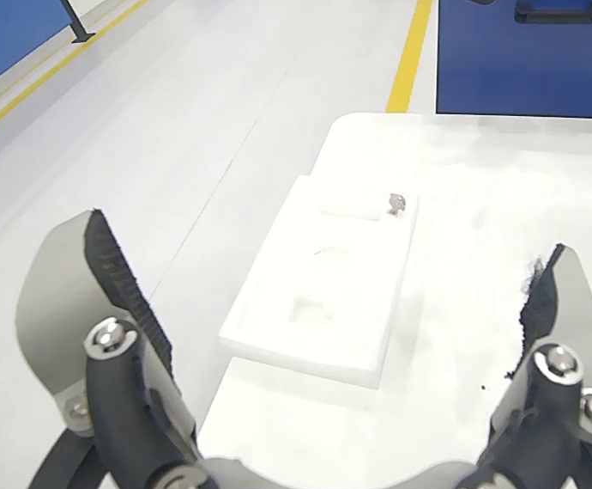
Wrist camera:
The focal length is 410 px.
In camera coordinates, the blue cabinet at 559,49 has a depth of 0.663 metres.
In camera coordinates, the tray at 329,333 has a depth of 0.493 metres.
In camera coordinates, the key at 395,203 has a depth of 0.602 metres.
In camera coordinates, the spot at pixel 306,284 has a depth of 0.550 metres.
